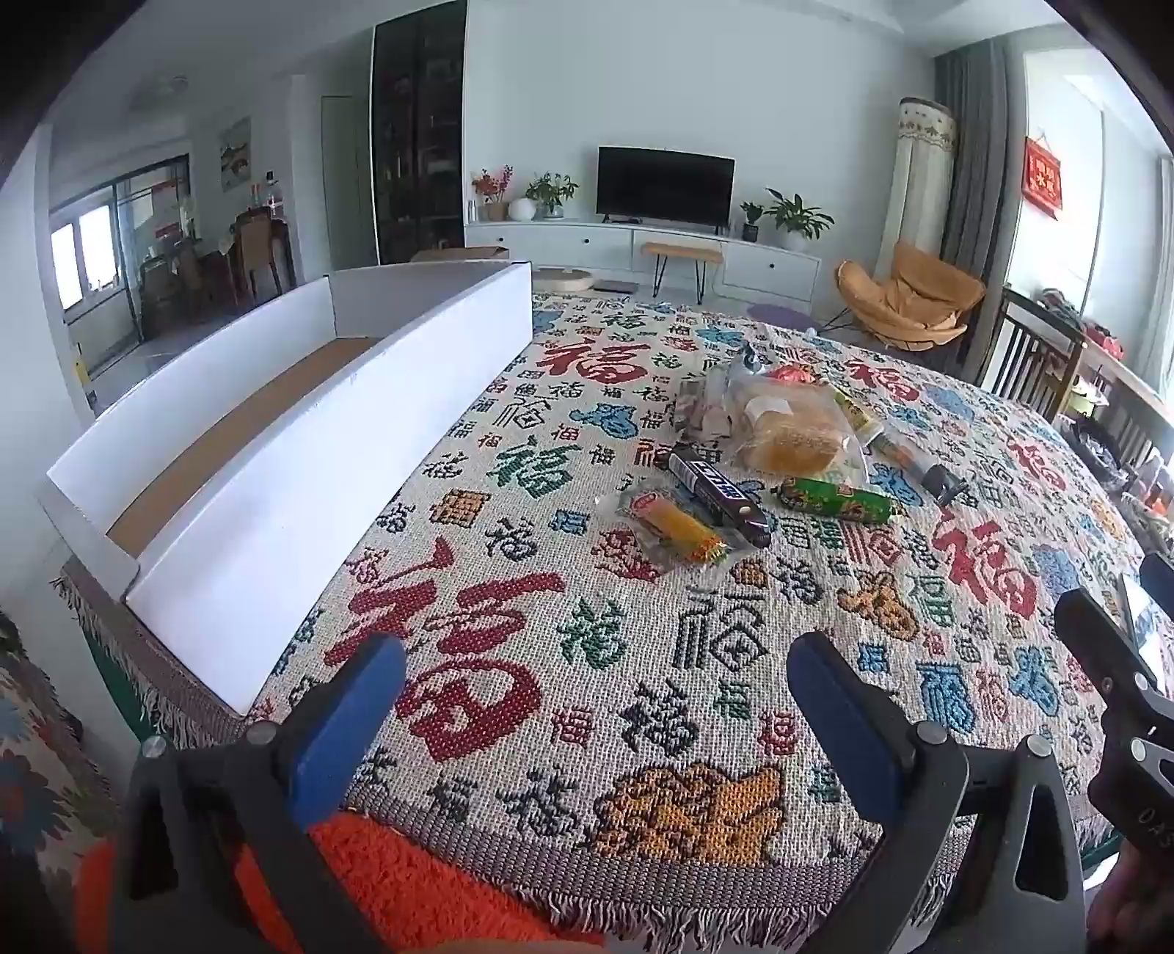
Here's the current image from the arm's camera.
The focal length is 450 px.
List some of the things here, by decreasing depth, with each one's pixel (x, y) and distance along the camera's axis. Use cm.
1. green potted plant: [549, 190]; 245.6 cm
2. white tv cabinet: [752, 272]; 241.1 cm
3. black television: [659, 184]; 232.2 cm
4. wooden stool: [701, 257]; 229.7 cm
5. green potted plant: [802, 224]; 219.1 cm
6. orange lounge chair: [921, 307]; 161.5 cm
7. packaged bread: [795, 429]; 29.9 cm
8. green snack package: [806, 495]; 29.0 cm
9. black snack package: [733, 507]; 27.4 cm
10. white cardboard box: [218, 499]; 14.4 cm

